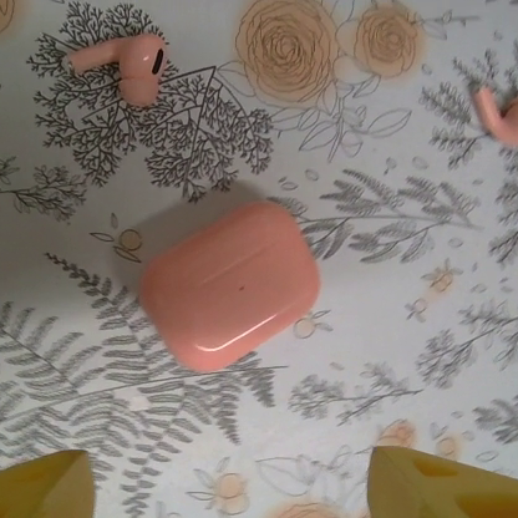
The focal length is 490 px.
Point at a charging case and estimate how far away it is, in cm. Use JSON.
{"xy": [230, 285], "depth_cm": 15.7}
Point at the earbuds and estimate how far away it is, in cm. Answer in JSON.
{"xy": [120, 61], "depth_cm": 15.4}
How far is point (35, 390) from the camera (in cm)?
16.4
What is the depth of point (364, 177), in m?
0.189
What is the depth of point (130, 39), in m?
0.152
